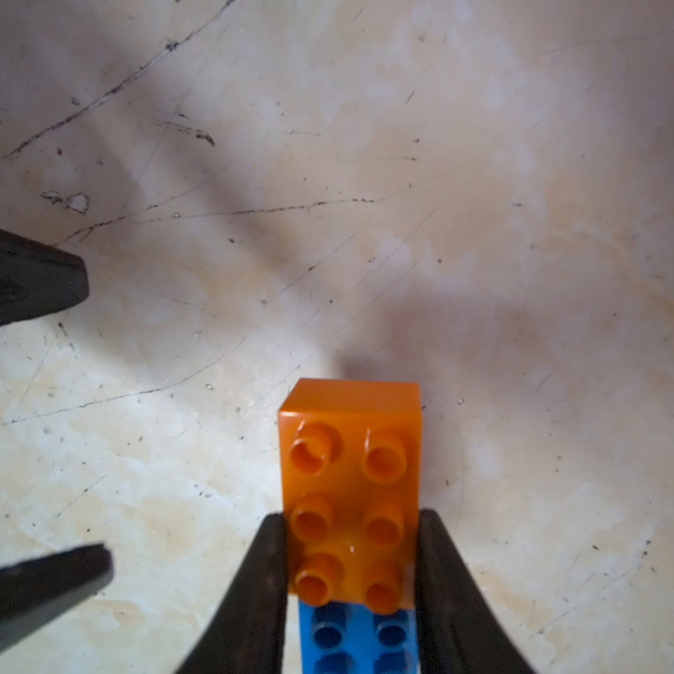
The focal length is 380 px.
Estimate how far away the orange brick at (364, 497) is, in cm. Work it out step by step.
True size ≈ 3.0 cm
Edges: (283, 494), (417, 499)
Size in pixels = sqrt((417 - 283)^2 + (499 - 494)^2) = 134 px
Depth = focal length * true size / size in pixels = 380 * 3.0 / 134 = 8.5 cm
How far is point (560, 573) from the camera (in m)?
0.166
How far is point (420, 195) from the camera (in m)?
0.126
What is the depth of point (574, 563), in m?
0.165
